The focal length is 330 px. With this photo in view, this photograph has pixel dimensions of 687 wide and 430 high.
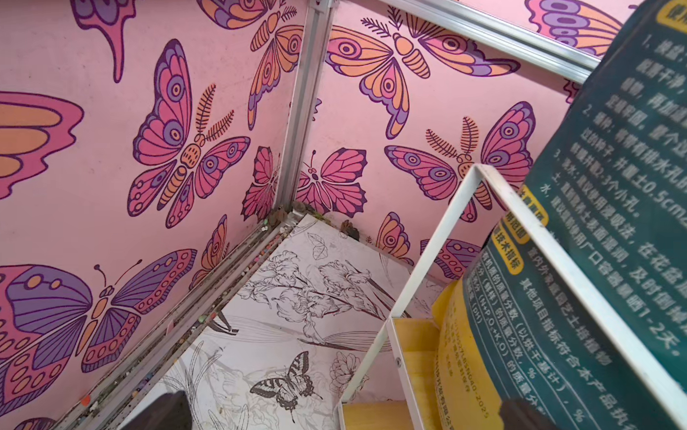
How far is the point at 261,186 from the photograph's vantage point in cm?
62.4

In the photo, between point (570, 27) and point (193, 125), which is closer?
point (193, 125)

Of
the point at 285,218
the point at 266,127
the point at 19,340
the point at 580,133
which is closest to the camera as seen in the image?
the point at 580,133

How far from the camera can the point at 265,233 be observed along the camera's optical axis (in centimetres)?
67.8

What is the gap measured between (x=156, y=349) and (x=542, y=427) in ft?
1.639

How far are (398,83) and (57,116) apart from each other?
1.350 feet

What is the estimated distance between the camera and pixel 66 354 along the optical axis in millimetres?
340

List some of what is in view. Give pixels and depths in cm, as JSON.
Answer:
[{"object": "dark teal bag", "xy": [652, 244], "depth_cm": 11.9}]

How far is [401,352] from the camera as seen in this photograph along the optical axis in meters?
0.259

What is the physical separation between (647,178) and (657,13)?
6.8cm

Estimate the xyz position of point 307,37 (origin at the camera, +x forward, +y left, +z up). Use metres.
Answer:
(0.524, 0.056, 0.258)

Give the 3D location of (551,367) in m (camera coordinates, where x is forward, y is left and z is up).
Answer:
(0.144, -0.093, -0.064)

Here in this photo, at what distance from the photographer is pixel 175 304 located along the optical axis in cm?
51.0

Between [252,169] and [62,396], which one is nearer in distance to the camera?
[62,396]

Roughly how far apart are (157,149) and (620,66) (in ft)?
1.214

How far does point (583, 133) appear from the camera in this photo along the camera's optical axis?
155 millimetres

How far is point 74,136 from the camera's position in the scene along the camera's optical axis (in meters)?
0.258

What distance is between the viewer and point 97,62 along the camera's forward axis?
25.2 centimetres
